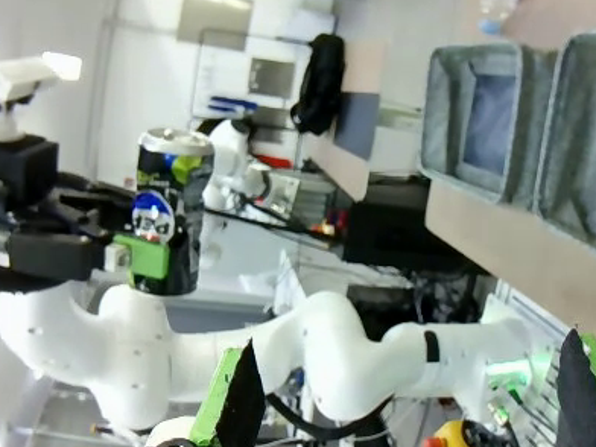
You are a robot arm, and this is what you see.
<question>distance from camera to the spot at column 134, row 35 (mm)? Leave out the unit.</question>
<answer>5706</answer>
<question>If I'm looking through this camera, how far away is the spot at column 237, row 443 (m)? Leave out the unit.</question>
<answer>0.134</answer>
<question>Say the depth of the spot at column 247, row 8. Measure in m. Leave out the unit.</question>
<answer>5.785</answer>
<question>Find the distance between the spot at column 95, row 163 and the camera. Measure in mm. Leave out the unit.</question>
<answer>5918</answer>
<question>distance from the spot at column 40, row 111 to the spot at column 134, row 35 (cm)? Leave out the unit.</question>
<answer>223.6</answer>
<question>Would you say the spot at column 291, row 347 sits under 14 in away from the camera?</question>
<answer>nope</answer>
